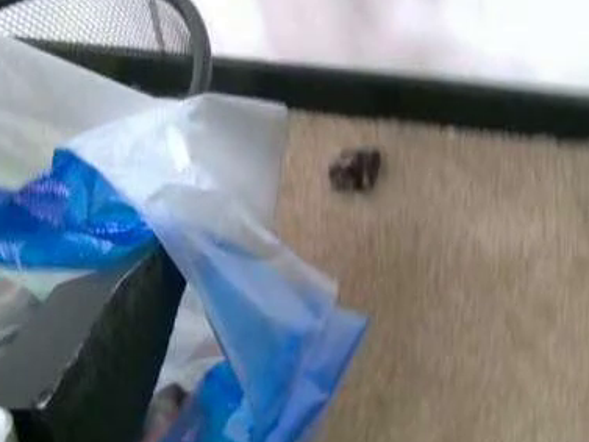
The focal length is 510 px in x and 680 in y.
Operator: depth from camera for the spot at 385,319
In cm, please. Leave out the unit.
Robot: 47.4
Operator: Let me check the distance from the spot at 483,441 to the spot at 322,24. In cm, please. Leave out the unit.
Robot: 35.3
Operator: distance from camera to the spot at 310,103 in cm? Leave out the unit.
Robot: 62.8
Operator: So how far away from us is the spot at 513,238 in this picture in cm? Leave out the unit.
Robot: 48.4
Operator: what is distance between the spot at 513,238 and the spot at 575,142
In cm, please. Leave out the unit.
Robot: 11.0
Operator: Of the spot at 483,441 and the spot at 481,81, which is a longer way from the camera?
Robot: spot at 481,81
